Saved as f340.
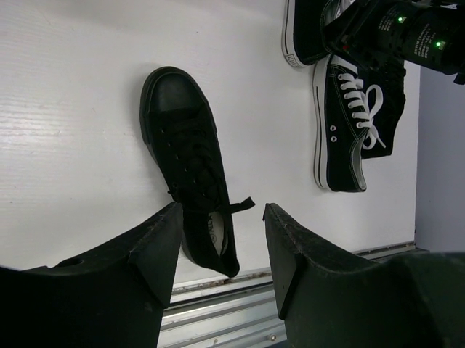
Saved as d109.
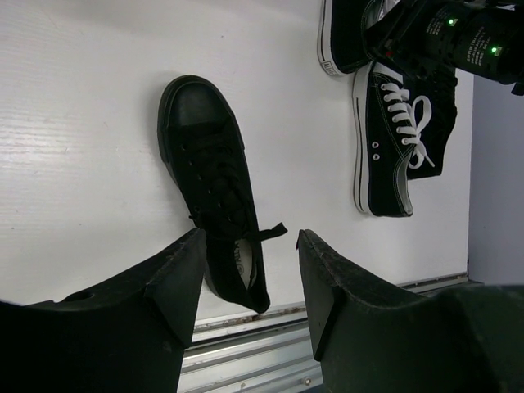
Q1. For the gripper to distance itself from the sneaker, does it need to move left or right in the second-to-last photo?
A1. left

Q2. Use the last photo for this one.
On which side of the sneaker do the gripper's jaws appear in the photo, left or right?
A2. left

